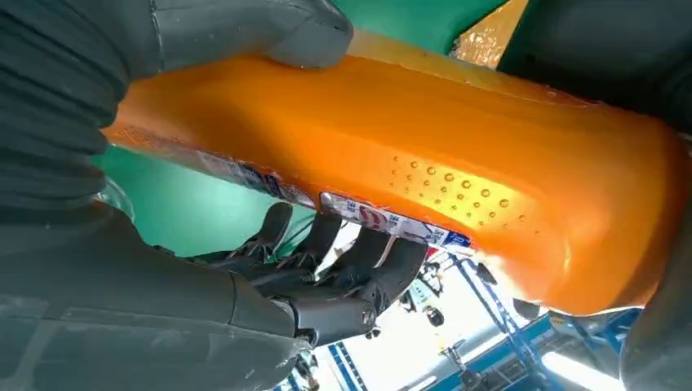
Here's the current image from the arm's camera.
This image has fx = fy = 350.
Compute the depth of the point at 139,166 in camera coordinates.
That's 31.2 centimetres.
